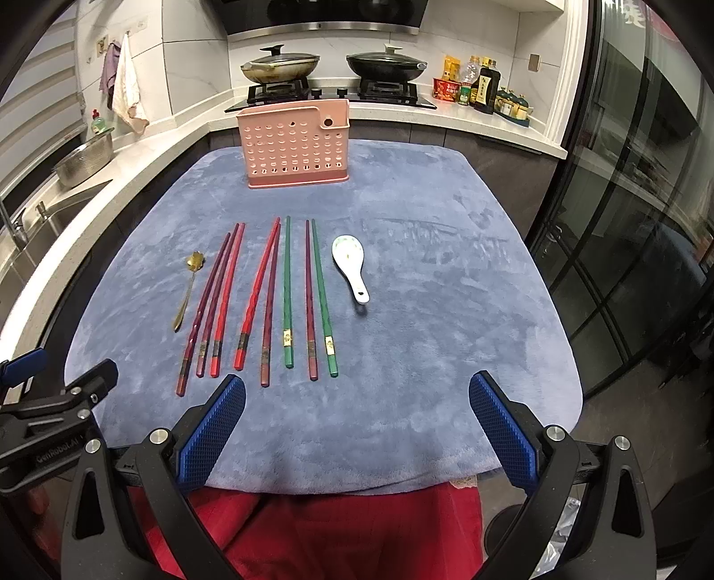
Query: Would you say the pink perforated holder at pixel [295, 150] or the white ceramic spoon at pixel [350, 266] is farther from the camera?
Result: the pink perforated holder
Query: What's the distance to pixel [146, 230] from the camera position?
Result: 38.4 centimetres
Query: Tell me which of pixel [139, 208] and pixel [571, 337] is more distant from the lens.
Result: pixel [571, 337]
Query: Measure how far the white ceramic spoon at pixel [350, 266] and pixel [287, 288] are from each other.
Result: 7.8 centimetres
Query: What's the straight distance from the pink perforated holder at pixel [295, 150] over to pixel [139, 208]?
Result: 41.1 centimetres
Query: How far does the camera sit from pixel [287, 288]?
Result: 30.4 centimetres
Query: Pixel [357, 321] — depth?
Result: 28.5 centimetres
